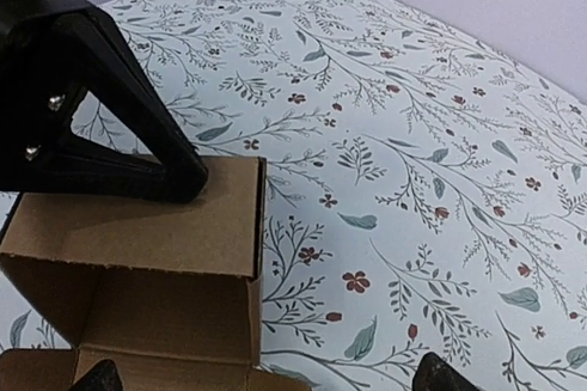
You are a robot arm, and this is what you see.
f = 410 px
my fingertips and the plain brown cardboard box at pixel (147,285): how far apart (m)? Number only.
0.162
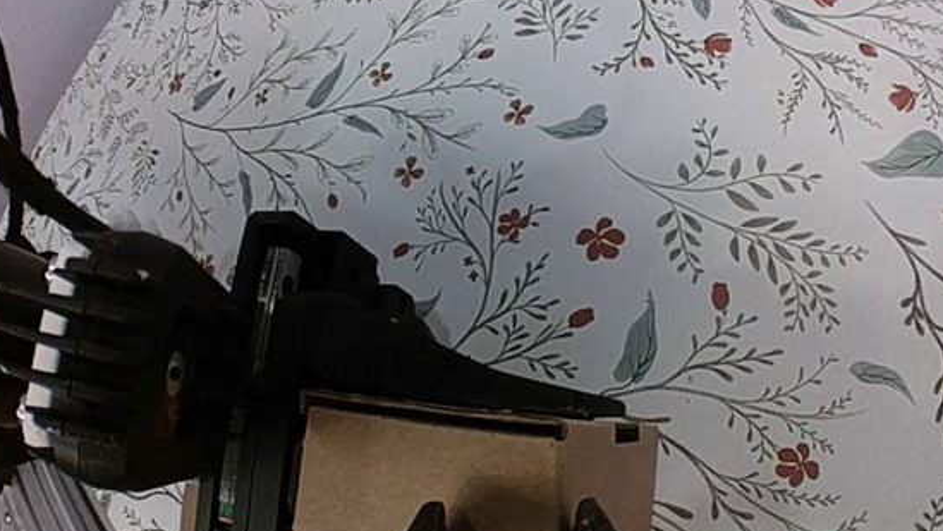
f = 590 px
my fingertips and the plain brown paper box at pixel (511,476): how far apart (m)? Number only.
0.009
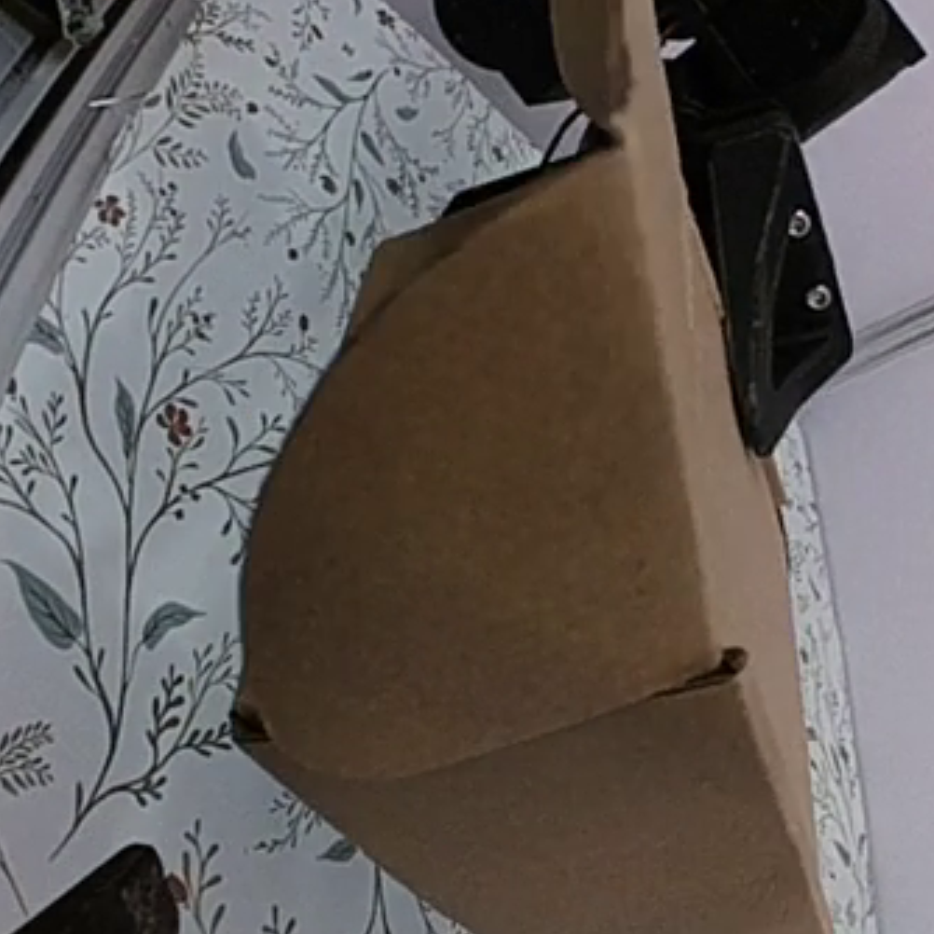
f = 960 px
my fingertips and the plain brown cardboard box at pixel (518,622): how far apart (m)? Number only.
0.033
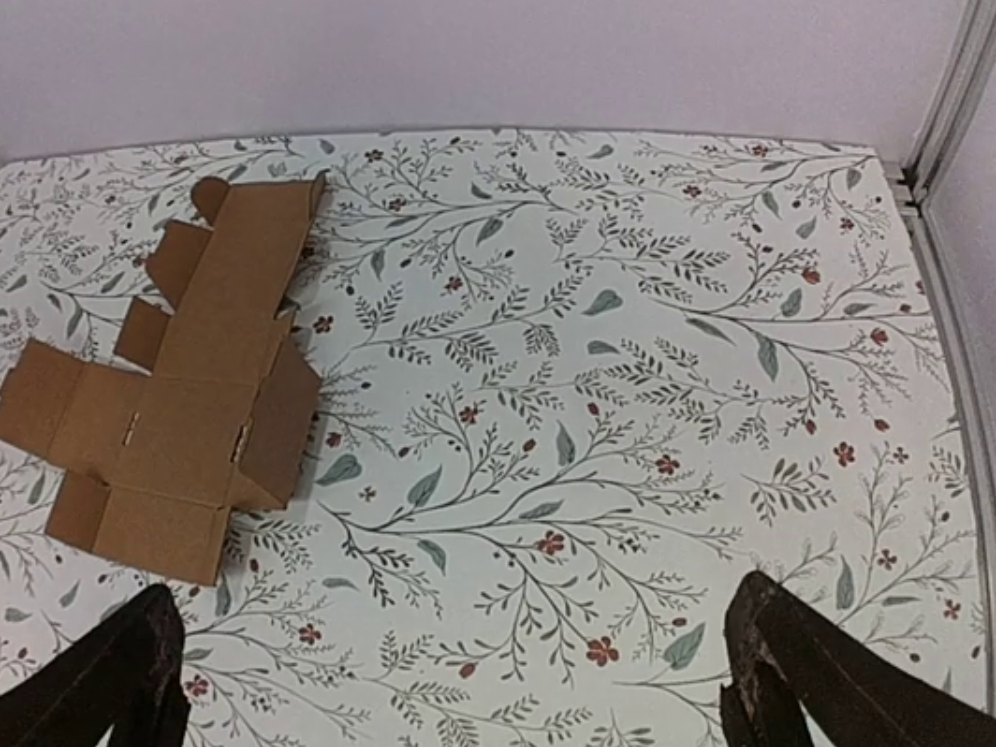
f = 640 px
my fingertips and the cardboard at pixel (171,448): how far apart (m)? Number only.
0.419
